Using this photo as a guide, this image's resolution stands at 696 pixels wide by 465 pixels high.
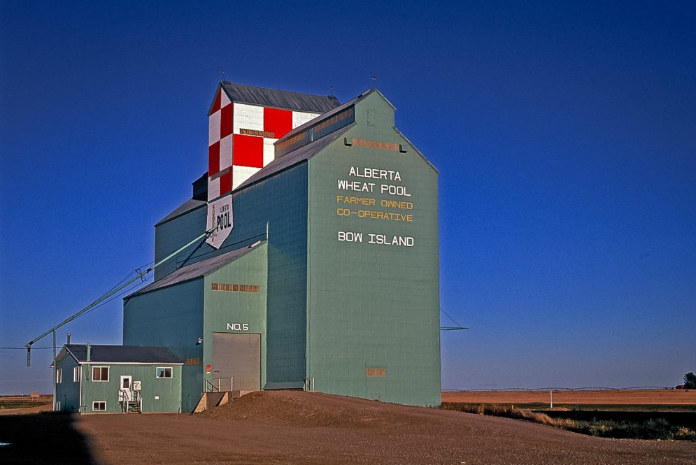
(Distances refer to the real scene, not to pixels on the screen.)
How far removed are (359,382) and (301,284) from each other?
6.77 meters

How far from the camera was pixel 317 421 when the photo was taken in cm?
3858

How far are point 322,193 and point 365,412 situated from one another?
1697cm

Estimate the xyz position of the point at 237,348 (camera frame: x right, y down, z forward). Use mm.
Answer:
(-6939, 7290, 53753)

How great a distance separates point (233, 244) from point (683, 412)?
103ft

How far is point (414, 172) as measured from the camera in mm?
55216

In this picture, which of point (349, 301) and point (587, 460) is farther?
point (349, 301)

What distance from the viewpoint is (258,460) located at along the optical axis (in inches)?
858

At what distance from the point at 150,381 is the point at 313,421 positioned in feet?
62.4

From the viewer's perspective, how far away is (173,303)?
189 ft

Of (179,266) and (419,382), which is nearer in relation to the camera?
(419,382)

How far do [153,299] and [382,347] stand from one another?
18.7 meters

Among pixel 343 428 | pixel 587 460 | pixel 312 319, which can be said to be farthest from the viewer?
pixel 312 319

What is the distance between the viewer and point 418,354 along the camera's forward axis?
53135 millimetres

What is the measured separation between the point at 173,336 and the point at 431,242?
1822 cm

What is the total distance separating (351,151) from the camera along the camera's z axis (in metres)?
53.5

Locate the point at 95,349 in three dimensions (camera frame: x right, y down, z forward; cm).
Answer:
(-1611, 750, 5465)

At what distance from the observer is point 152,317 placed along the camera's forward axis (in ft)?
201

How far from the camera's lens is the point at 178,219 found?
70.9 metres

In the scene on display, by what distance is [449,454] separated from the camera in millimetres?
24937

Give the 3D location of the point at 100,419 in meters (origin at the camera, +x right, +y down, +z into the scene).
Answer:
(-12.45, 9.39, 43.04)

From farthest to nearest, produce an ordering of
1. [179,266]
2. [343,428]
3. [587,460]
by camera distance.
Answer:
[179,266], [343,428], [587,460]

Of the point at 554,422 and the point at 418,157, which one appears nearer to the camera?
the point at 554,422
